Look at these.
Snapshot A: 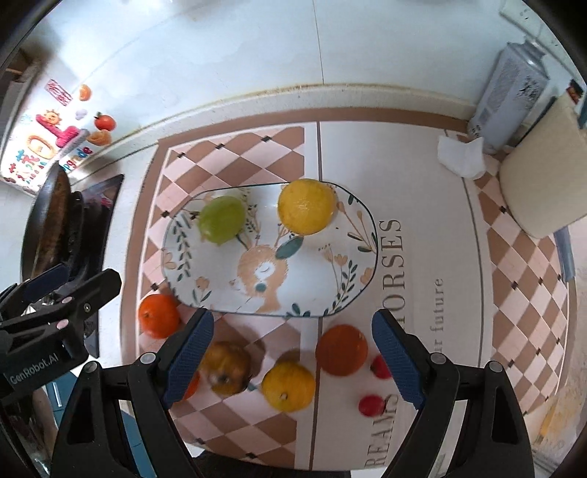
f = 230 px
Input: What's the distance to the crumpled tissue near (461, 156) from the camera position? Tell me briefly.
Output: Somewhere near 259 mm.
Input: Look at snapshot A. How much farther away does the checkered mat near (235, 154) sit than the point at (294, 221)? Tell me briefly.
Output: Roughly 105 mm.
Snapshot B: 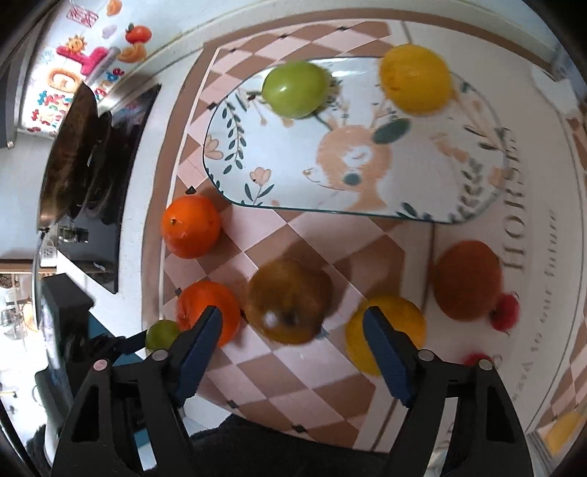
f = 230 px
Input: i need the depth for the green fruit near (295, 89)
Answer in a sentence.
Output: The camera is 146 mm from the green fruit near (295, 89).
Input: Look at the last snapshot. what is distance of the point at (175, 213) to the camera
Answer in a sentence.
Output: I'd estimate 187 mm.
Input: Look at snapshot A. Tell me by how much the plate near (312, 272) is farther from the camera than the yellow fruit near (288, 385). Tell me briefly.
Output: About 68 mm further away.
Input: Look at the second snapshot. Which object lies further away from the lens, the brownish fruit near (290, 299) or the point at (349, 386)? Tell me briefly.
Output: The point at (349, 386).
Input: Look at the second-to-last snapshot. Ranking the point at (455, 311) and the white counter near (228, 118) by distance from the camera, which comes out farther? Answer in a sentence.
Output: It's the white counter near (228, 118).
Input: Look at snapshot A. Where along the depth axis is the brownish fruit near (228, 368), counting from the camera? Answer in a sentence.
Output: I'd say 202 mm.
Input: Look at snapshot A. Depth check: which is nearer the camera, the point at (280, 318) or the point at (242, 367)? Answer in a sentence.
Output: The point at (242, 367) is in front.
